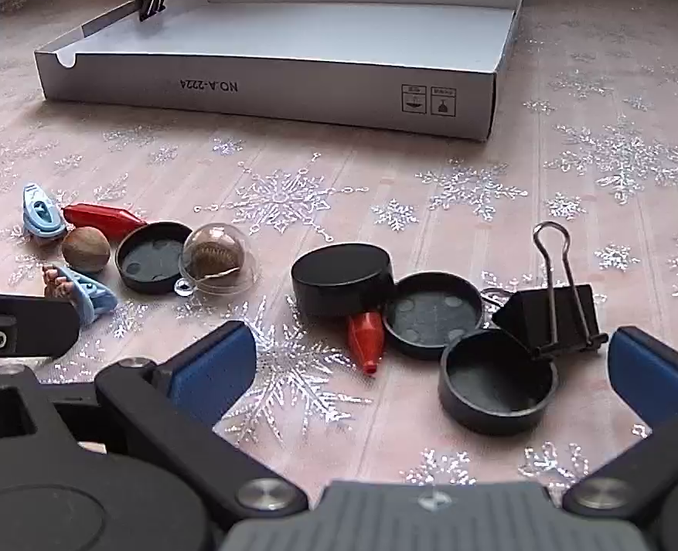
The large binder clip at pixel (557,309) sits 162 millimeters from the camera.
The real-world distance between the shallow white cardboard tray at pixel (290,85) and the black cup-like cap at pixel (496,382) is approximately 186 millimeters.
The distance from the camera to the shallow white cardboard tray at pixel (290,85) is 278 millimeters.
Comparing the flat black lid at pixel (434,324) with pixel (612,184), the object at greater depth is pixel (612,184).
